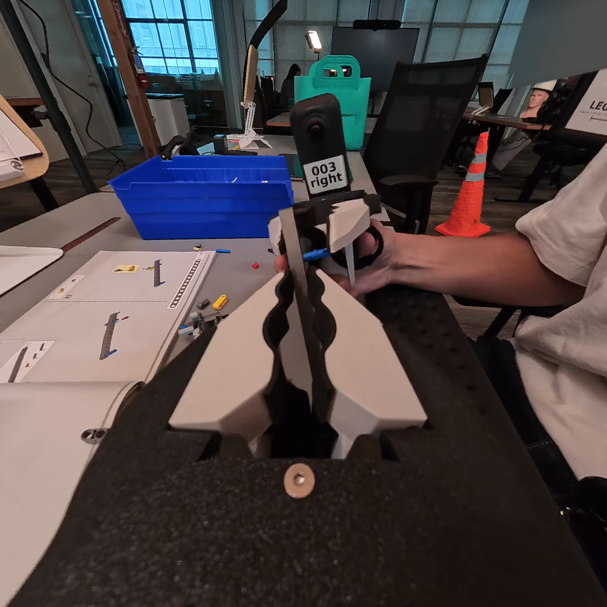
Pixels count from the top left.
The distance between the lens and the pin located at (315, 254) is 0.15 m.
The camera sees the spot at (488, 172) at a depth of 3.65 m.
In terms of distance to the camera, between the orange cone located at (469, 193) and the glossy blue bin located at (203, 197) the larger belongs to the orange cone.
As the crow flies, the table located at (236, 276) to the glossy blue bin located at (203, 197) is 0.15 m.
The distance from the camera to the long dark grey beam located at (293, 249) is 0.14 m.
